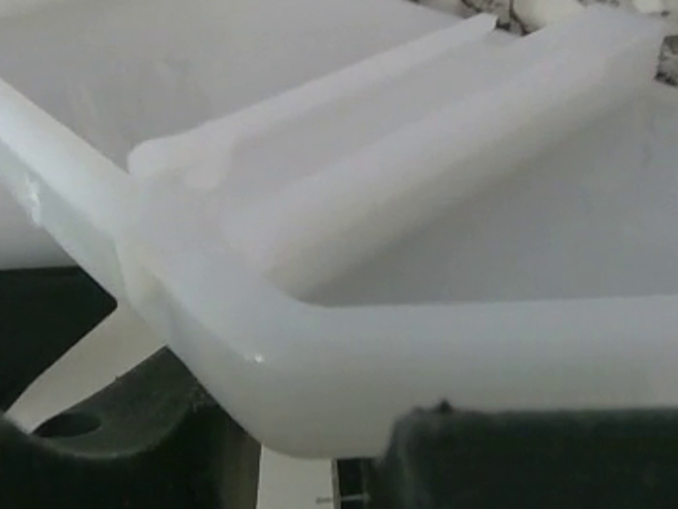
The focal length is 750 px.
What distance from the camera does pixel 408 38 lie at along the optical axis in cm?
13.6

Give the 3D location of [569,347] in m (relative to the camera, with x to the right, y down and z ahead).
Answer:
(0.019, 0.007, 0.062)

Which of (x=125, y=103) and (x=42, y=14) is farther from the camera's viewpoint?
(x=42, y=14)

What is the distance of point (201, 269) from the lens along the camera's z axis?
0.07 meters

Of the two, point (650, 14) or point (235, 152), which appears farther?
point (650, 14)

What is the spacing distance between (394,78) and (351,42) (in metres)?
0.03

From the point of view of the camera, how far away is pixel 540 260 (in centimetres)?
8.8

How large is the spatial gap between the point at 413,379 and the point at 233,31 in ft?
0.32

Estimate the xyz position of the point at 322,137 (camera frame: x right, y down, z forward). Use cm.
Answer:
(-0.2, -1.5, 9.4)

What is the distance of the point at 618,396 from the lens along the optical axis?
63 mm

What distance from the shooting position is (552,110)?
0.350 feet

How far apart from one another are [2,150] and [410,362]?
0.208 feet

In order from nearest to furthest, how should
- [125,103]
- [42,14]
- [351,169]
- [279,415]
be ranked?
1. [279,415]
2. [351,169]
3. [125,103]
4. [42,14]

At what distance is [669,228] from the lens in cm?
9.3

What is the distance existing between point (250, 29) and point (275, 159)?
61mm

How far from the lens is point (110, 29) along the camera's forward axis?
13.8 centimetres

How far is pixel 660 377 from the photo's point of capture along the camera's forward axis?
0.06 m

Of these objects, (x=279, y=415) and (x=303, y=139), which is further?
(x=303, y=139)

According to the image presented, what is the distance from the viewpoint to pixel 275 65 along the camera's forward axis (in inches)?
5.02

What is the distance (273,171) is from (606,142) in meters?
0.05

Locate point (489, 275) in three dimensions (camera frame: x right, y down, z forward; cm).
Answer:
(1.7, 0.2, 8.6)

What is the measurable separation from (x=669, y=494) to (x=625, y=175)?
3.05 inches

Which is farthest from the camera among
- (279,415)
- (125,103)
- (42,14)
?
(42,14)
